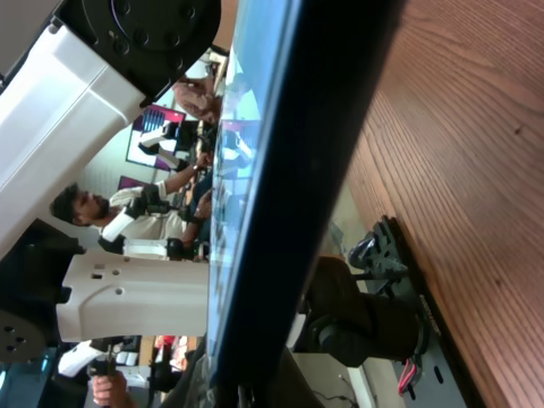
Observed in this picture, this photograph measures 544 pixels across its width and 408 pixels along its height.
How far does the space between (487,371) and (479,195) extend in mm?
169

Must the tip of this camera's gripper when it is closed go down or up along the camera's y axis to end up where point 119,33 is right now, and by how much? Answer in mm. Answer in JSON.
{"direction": "up", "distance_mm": 113}

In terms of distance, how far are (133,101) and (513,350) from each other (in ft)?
1.17

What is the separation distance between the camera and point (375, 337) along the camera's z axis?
33.5 centimetres

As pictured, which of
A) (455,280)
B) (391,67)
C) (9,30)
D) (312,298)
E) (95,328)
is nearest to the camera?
(95,328)

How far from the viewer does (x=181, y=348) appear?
1.59 m

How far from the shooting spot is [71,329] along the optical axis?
0.885 ft

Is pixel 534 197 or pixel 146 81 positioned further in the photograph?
pixel 534 197

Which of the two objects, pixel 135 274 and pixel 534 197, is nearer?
pixel 135 274

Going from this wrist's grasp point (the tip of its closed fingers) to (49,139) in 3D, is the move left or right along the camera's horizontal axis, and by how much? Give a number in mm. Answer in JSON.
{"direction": "left", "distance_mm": 119}

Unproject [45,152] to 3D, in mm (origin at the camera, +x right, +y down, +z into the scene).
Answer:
(-128, -29, 201)

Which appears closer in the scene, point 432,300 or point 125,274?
point 125,274

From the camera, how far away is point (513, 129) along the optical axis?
37.4 cm

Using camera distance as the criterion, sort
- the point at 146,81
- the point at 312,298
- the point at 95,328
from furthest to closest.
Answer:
the point at 312,298, the point at 95,328, the point at 146,81

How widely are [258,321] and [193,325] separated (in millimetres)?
268

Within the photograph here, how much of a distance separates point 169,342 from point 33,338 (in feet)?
5.45

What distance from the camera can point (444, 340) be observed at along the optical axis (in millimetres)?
368

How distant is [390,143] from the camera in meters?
0.56

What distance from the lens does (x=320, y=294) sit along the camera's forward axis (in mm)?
323

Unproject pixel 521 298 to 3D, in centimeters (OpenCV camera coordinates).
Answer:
(21.5, 8.2, 32.5)

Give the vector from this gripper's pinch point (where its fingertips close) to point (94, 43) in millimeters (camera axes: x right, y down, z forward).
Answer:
(-81, -112, 78)

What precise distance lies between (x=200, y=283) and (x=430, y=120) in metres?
0.37

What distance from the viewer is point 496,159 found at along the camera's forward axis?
15.08 inches

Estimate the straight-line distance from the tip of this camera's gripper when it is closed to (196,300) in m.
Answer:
0.21

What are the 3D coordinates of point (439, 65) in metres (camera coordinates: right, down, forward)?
(0.225, -0.187, 0.503)

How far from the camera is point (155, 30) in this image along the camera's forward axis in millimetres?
163

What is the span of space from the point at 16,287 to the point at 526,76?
0.49 metres
